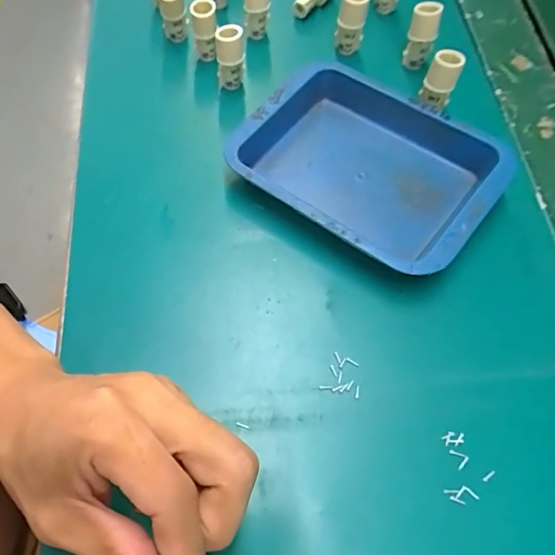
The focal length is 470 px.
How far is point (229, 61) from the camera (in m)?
0.34
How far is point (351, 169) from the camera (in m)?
0.30
